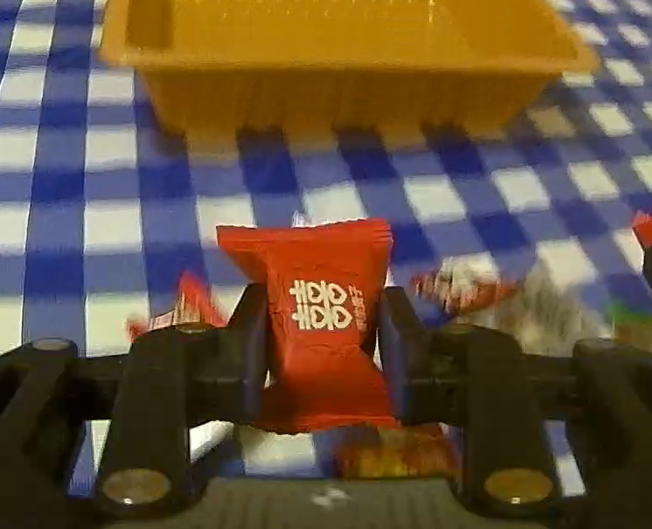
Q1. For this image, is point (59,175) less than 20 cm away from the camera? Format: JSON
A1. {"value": false}

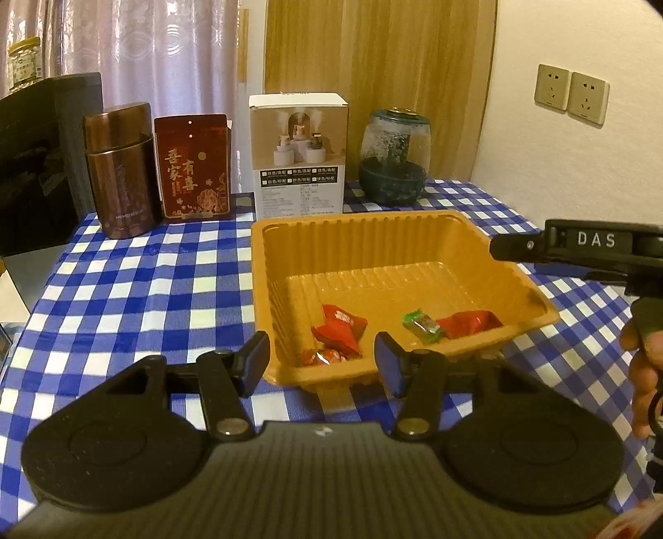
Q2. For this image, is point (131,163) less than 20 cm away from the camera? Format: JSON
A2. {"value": false}

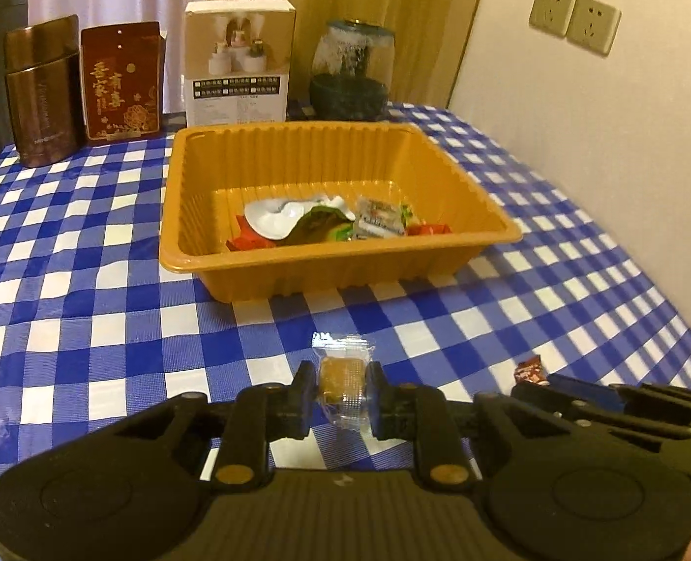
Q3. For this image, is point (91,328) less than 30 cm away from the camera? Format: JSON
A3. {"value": true}

